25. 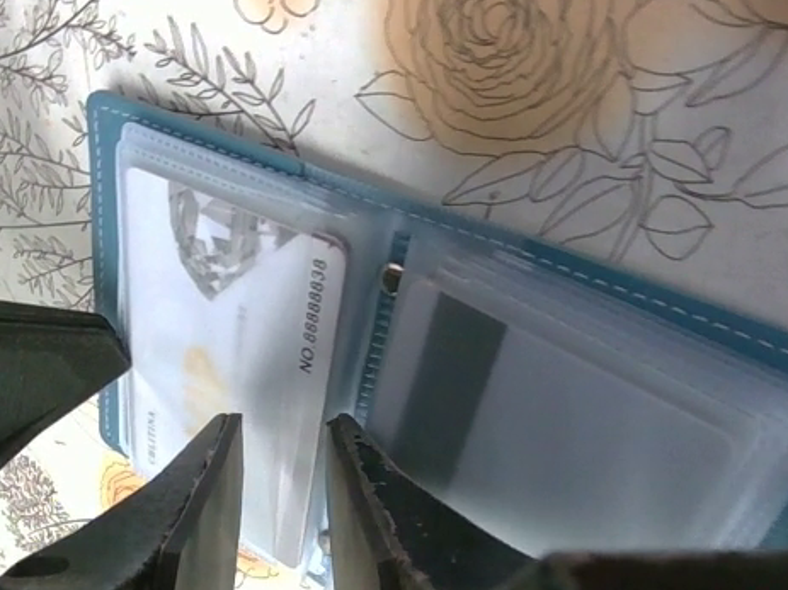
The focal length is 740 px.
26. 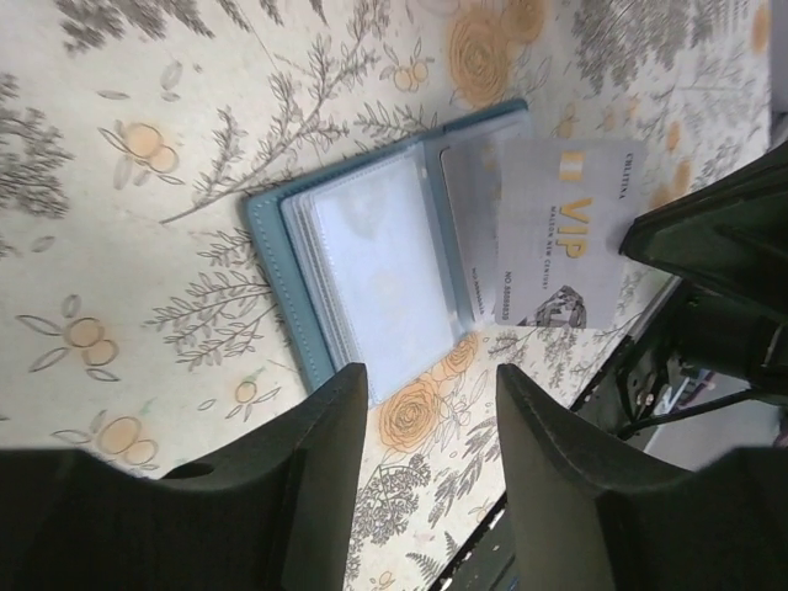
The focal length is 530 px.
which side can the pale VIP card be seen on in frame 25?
left

